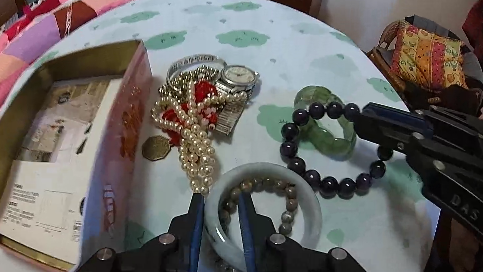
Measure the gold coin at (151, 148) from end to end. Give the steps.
Real size ≈ 2.3 cm
Opposite edges: (141, 151), (170, 144)
Size in the image = √((170 - 141)² + (151 - 144)²) = 30 px
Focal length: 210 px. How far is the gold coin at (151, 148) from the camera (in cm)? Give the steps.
Distance = focal length · real size / size in the image = 210 · 2.3 / 30 = 16.1 cm
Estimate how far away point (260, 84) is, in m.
0.196
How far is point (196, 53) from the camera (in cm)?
22.6
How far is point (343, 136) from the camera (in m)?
0.158
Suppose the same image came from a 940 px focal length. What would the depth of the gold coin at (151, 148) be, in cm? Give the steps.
Distance = focal length · real size / size in the image = 940 · 2.3 / 30 = 72.1 cm
